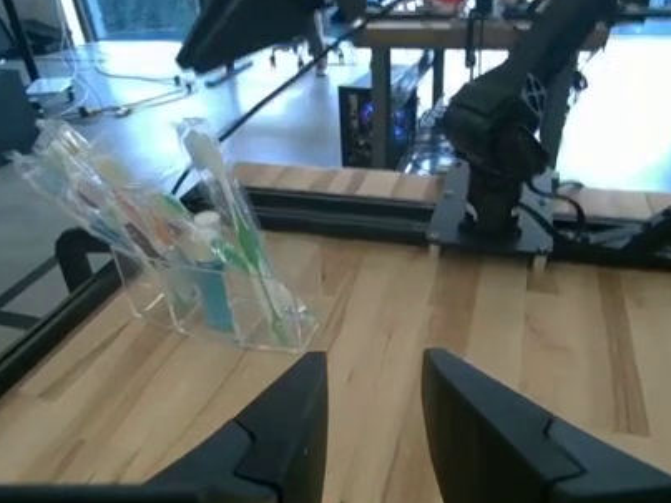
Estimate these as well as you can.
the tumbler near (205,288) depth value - 0.47 m
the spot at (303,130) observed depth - 3.23 m
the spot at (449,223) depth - 0.58 m
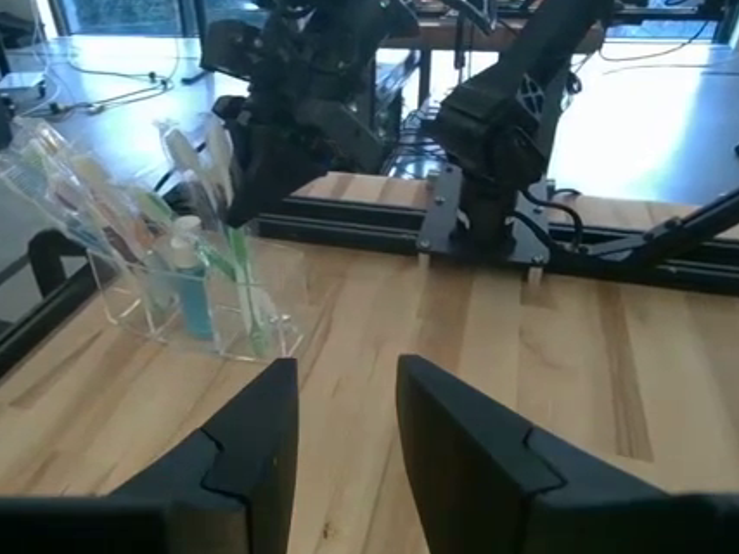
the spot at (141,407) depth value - 0.41 m
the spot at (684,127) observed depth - 3.20 m
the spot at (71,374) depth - 0.44 m
